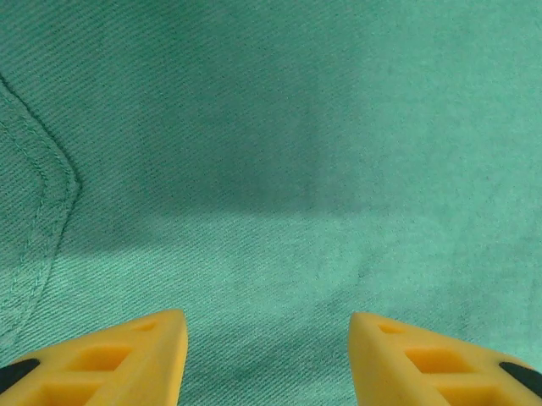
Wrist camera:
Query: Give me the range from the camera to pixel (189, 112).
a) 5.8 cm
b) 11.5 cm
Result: b)
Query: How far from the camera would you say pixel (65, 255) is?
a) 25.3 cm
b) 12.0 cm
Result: b)
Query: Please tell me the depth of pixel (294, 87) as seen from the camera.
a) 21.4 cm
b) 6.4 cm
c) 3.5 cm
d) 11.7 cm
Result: d)
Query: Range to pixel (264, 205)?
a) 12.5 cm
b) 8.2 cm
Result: a)
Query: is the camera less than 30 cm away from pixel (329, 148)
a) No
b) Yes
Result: b)
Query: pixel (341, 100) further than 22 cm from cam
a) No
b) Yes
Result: a)
